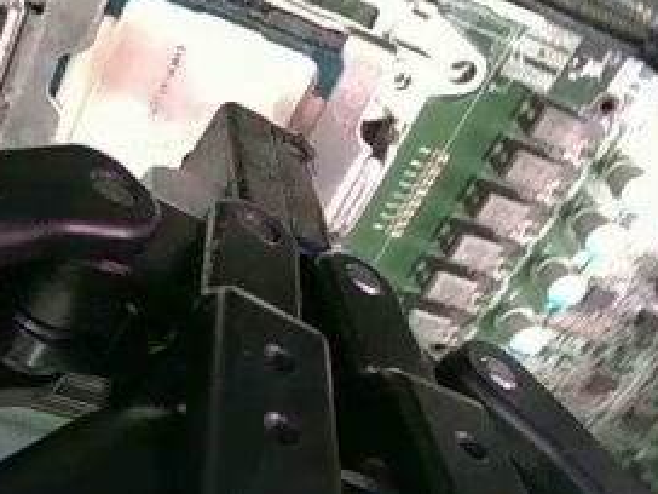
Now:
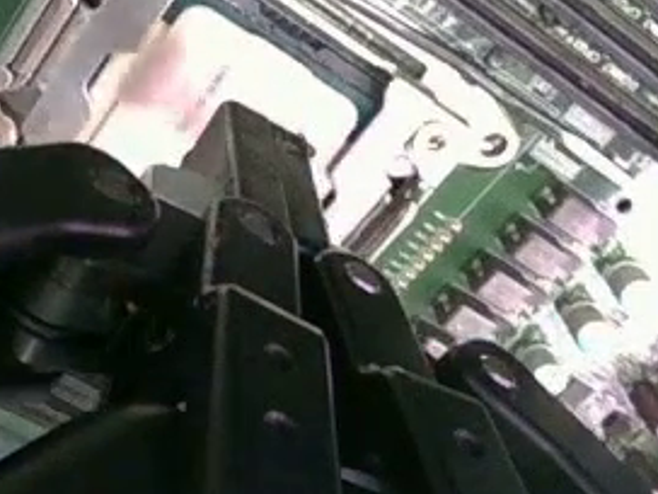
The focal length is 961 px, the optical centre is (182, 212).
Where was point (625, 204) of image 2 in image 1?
[608, 104]
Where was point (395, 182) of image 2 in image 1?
[370, 127]
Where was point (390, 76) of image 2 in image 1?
[346, 28]
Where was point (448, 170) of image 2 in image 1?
[421, 105]
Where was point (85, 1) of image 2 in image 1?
[32, 10]
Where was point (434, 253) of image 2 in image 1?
[426, 188]
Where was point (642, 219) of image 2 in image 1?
[628, 115]
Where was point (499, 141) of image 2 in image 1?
[467, 67]
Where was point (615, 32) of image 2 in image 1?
out of view
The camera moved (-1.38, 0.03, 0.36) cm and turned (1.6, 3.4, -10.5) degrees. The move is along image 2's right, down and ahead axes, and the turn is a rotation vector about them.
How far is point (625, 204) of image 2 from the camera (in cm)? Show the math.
In image 1: (608, 104)
Lens distortion: small
Without the rotation = (608, 104) rotated by (-1.6, -3.4, 10.5) degrees = (551, 205)
Parallax in x = 551 − 625 = -74 px
Pixels from centre = 551 − 182 = 369 px
Depth = (focal length × move right − pixels from centre × move ahead) / parallax = (961 × (-1.38) − 369 × 0.36) / (-74) = (-1326.18 − 132.84) / (-74) = -1459.02 / (-74) = 19.7 cm
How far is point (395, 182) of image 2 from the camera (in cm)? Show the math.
In image 1: (370, 127)
Lens distortion: small
Without the rotation = (370, 127) rotated by (-1.6, -3.4, 10.5) degrees = (321, 185)
Parallax in x = 321 − 395 = -74 px
Pixels from centre = 321 − 182 = 139 px
Depth = (focal length × move right − pixels from centre × move ahead) / parallax = (961 × (-1.38) − 139 × 0.36) / (-74) = (-1326.18 − 50.04) / (-74) = -1376.22 / (-74) = 18.6 cm
